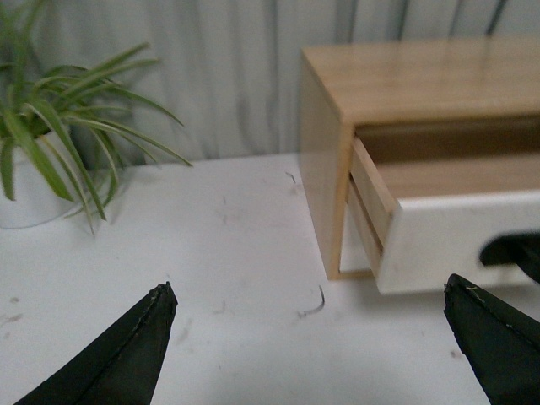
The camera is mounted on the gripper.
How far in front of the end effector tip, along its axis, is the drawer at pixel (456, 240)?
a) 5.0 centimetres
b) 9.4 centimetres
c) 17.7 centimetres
b
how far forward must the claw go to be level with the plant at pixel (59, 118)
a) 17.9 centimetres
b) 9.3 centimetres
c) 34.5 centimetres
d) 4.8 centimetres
c
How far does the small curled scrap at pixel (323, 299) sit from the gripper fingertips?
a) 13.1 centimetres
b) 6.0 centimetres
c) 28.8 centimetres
c
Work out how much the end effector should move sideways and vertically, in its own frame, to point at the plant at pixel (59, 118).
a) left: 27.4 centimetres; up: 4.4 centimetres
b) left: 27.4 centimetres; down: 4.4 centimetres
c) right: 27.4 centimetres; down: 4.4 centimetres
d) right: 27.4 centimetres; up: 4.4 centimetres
b
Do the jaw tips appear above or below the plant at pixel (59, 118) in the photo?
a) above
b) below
b
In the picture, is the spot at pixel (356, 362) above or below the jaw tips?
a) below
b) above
a
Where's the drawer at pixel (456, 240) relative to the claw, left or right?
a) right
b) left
a
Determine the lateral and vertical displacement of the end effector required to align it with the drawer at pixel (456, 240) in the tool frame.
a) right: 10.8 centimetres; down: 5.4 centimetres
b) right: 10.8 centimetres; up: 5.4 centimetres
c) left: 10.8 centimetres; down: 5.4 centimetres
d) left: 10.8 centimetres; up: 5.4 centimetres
a
